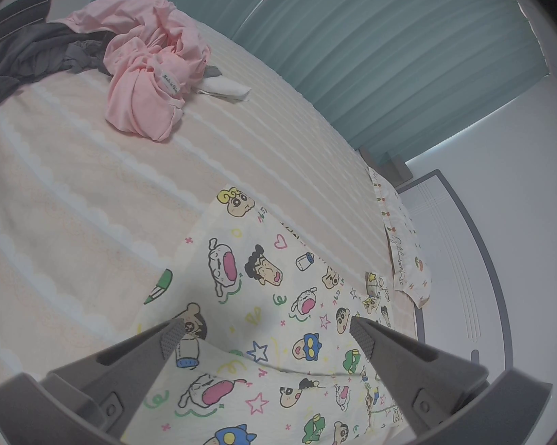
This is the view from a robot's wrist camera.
- Guess how far pixel (x=339, y=209) is from the lens. Answer in metres.
= 0.460
- Which is closer: pixel (x=357, y=112), pixel (x=243, y=306)?
= pixel (x=243, y=306)
- Work out which of pixel (x=408, y=246) and pixel (x=159, y=180) is closer to the camera.
= pixel (x=159, y=180)
